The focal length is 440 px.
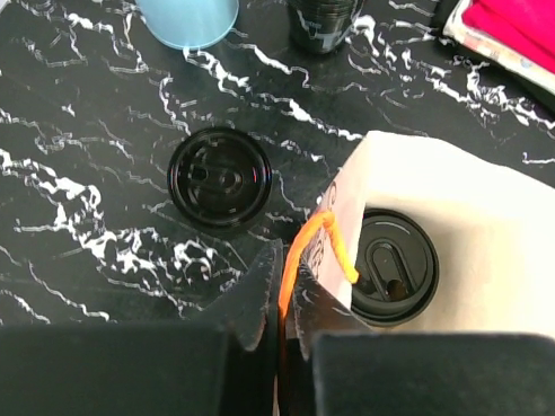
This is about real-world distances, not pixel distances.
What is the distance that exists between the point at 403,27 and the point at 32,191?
437mm

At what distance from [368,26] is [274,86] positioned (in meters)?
0.128

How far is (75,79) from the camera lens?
47.7cm

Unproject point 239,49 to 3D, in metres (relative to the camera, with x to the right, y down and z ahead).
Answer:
(-0.041, -0.175, 0.482)

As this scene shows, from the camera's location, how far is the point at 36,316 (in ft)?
1.446

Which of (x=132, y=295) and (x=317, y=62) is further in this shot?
(x=317, y=62)

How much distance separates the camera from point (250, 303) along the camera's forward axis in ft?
0.303

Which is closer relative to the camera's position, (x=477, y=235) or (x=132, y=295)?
(x=477, y=235)

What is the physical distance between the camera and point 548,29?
43.1cm

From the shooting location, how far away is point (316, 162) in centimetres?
46.3

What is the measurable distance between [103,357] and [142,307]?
1.427 feet

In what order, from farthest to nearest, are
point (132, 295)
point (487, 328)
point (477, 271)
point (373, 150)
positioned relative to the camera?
point (132, 295) > point (477, 271) > point (487, 328) > point (373, 150)

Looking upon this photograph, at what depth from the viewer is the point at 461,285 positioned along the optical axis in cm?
30.0

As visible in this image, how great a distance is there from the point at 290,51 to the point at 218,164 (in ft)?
0.573

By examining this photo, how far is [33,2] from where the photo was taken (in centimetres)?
49.0

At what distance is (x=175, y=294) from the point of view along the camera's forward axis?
0.443m

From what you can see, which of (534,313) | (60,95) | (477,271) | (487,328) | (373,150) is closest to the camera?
(373,150)

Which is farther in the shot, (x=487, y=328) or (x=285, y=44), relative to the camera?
(x=285, y=44)

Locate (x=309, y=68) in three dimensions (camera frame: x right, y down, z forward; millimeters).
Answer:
(36, -154, 478)

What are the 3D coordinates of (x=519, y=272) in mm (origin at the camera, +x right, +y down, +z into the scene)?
(135, 36, 241)

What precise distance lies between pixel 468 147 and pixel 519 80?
0.096 meters

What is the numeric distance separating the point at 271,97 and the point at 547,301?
338mm

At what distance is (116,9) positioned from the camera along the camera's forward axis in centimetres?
48.9
